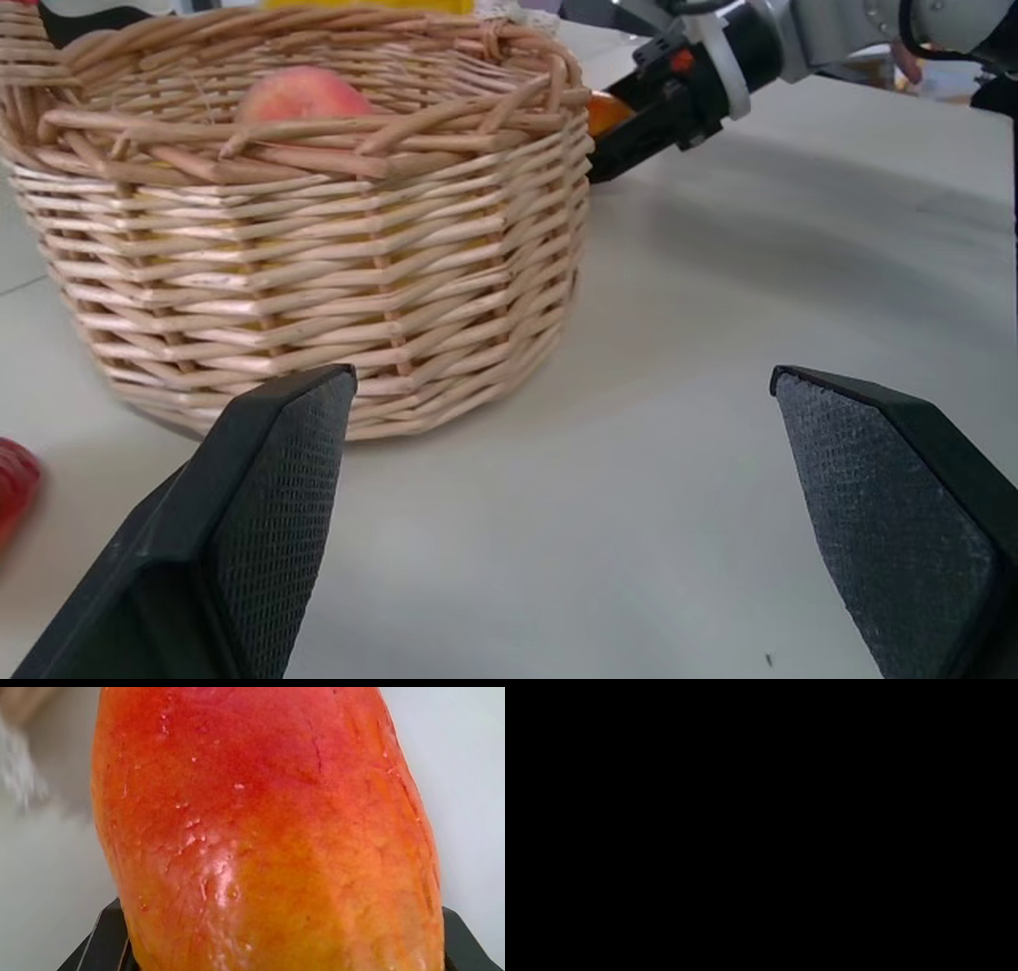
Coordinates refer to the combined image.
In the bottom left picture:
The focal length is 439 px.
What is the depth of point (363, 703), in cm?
6.4
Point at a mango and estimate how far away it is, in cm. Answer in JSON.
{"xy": [272, 865], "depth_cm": 5.5}
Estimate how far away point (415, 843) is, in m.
0.062
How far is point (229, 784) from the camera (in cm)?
5.8
